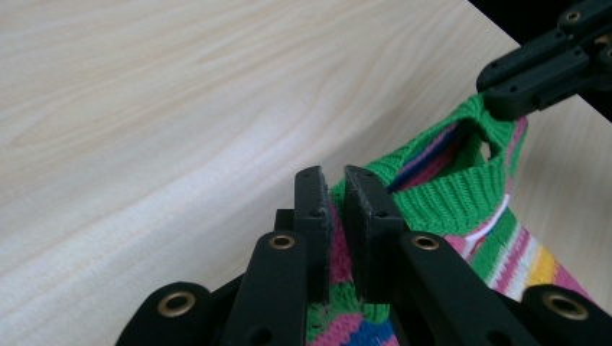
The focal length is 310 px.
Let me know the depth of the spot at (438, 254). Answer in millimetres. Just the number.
68
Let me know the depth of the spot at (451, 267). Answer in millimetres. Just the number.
63
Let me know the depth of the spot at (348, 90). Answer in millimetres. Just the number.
218
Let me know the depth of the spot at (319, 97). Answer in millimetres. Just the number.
207
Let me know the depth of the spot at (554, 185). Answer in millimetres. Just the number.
242
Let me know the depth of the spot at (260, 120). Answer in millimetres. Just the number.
185
